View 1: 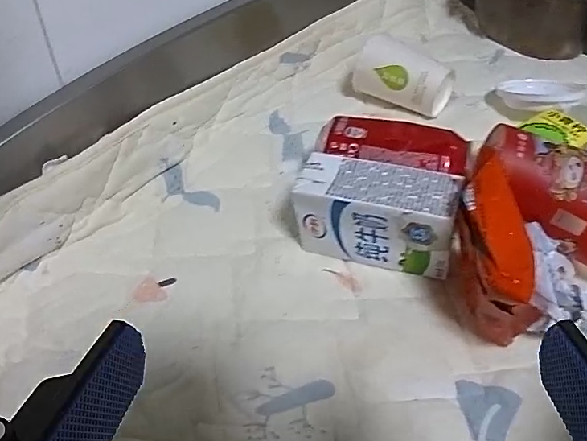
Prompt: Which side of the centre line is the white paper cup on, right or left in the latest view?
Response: right

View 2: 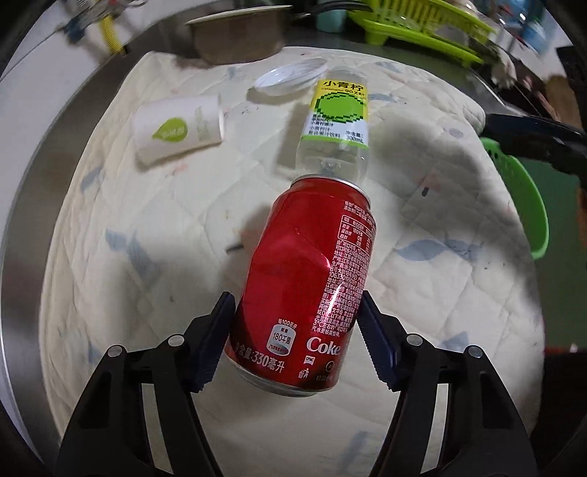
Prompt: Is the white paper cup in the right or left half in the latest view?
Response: left

